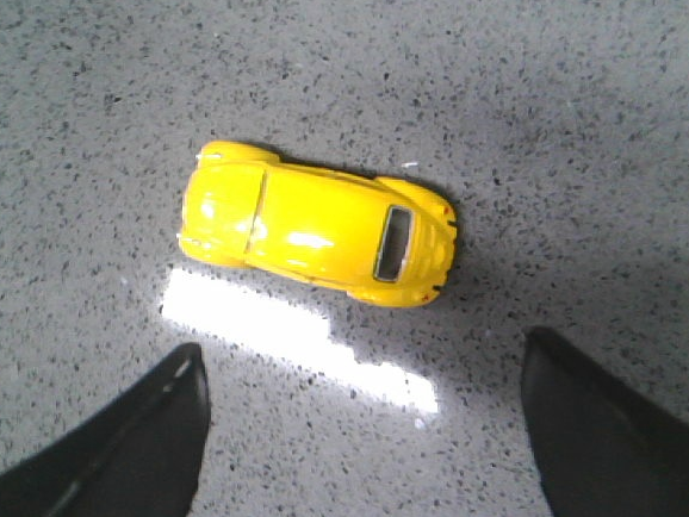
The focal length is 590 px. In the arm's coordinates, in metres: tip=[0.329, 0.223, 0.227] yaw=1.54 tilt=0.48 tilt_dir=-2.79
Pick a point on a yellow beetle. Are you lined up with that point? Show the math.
Yellow beetle: at (372, 240)
Spot straight below the gripper: (430, 325)
Offset right in the image ≈ -0.015 m
Offset up in the image ≈ 0.032 m
Image right, in the arm's axes = (cos(yaw), sin(yaw)) = (cos(1.54), sin(1.54)) = (0.031, 1.000)
Image up, in the arm's axes = (-sin(yaw), cos(yaw)) = (-1.000, 0.031)
Move = offset right × image right + offset up × image up = -0.015 × (0.031, 1.000) + 0.032 × (-1.000, 0.031) = (-0.032, -0.014) m
Target = tip + move = (0.329, 0.223) + (-0.032, -0.014) = (0.297, 0.209) m
Distance to move = √((-0.032)² + (-0.014)²) = 0.035 m
Lined up (within 0.02 m)? 0.035 ≥ 0.02, so no
